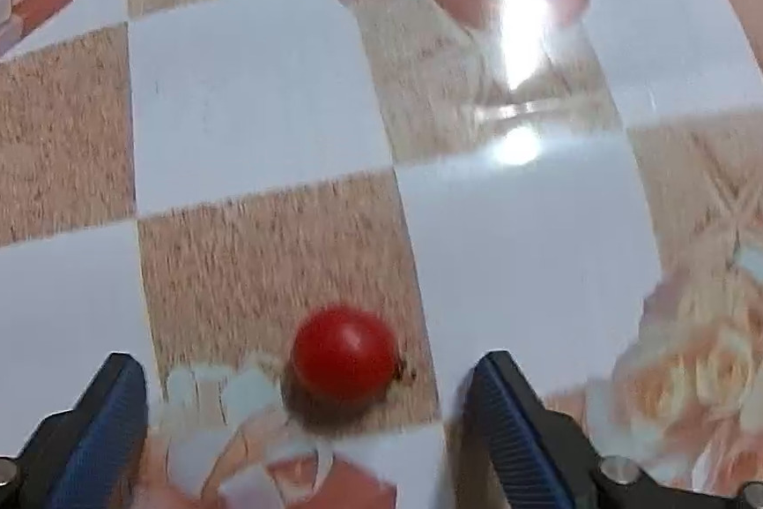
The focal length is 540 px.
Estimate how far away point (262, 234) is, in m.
0.133
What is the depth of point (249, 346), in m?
0.128
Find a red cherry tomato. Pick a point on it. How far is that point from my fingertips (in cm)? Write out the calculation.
Where the fingertips would meet: at (311, 372), depth ≈ 12.9 cm
Red cherry tomato: at (346, 350), depth ≈ 10.8 cm
Ahead = object depth - fingertip depth = 10.8 - 12.9 = -2.1 cm
Right of the fingertips ≈ 0.7 cm
Down from the fingertips ≈ -1.1 cm
Total distance = √(ahead² + right² + down²) = √((-2.1)² + 0.7² + (-1.1)²) = 2.5 cm
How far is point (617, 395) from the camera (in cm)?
11.5
